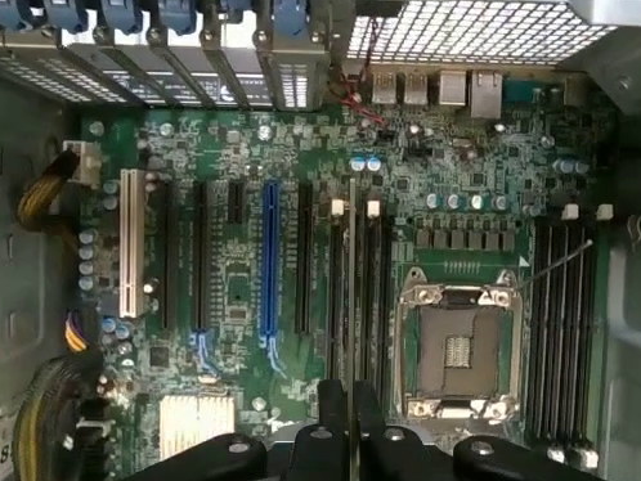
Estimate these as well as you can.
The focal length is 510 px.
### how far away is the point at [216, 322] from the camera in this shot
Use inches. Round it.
12

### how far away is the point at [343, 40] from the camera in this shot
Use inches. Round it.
9

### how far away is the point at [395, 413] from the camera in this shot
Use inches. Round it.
12

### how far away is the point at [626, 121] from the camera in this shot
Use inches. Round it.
12

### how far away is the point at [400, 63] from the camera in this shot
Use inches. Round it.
11

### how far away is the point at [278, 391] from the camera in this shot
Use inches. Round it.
12

